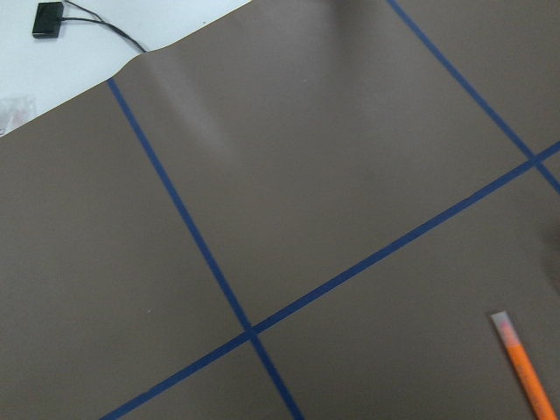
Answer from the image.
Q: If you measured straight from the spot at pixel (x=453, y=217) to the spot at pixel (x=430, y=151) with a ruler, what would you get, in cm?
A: 8.7 centimeters
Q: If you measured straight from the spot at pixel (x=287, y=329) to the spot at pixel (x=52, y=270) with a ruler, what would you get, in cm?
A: 30.0 centimeters
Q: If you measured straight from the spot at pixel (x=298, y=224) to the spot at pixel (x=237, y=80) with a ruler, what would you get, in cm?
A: 21.8 centimeters
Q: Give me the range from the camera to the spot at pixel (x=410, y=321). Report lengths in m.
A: 0.455 meters
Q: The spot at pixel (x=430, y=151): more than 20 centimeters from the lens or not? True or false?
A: true
